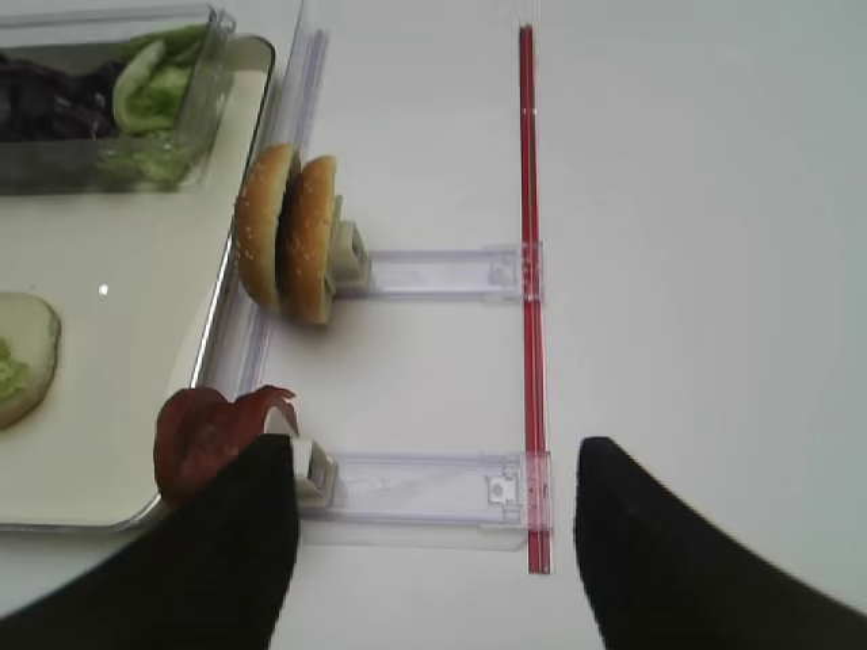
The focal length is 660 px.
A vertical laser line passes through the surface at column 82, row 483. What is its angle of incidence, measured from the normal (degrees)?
About 0°
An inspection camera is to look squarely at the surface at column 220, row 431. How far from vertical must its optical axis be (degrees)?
About 11°
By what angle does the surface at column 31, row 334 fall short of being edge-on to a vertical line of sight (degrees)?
About 87°
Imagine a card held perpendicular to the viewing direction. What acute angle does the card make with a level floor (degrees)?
About 30°
